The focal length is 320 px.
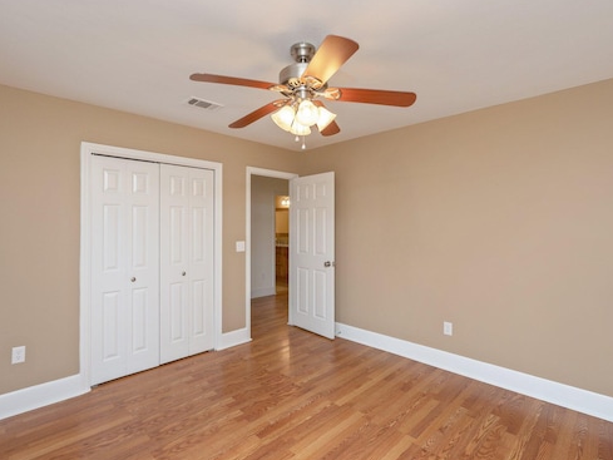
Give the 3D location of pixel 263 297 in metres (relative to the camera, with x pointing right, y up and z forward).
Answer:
(-0.88, -1.38, 6.44)

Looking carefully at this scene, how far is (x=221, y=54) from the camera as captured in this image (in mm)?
2032

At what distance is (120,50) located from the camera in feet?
6.55

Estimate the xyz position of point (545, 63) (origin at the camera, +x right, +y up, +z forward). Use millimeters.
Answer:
(1623, 1132, 2216)

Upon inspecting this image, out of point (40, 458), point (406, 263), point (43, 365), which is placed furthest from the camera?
point (406, 263)

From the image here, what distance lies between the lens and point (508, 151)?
2916 mm

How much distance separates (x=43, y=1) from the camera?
155 cm

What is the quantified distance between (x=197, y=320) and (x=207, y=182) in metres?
1.57

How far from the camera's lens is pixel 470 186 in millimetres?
3141

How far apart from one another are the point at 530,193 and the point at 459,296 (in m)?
1.13

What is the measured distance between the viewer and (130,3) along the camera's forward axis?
157 centimetres

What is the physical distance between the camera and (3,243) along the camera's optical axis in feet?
7.85

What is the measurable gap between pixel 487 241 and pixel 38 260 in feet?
12.9

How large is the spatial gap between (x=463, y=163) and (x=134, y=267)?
3.40 m

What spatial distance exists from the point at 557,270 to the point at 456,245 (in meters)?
0.80

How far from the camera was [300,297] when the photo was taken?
4.47 metres

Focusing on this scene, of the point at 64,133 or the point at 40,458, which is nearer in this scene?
the point at 40,458

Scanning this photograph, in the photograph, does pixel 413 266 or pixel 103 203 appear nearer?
pixel 103 203

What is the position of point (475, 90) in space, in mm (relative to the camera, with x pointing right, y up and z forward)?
(1379, 1137, 2649)

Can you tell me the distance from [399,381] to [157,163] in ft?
10.5

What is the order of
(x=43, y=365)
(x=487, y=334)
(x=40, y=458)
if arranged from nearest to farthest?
(x=40, y=458), (x=43, y=365), (x=487, y=334)

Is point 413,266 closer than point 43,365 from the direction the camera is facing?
No

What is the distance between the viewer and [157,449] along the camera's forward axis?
2.04 m
